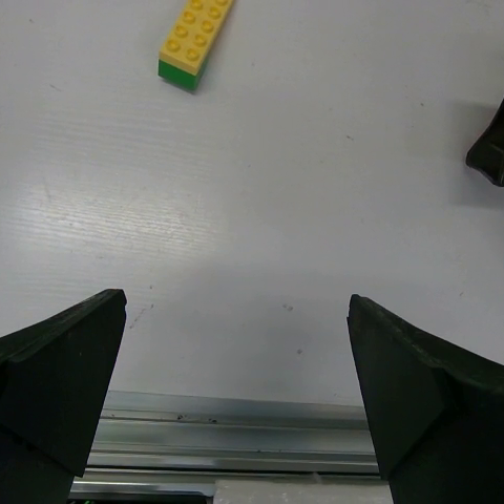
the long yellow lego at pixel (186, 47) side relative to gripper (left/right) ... left
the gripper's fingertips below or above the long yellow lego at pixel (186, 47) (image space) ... below
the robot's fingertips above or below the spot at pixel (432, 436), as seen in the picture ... above
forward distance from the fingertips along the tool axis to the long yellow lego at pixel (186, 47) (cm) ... 24.4
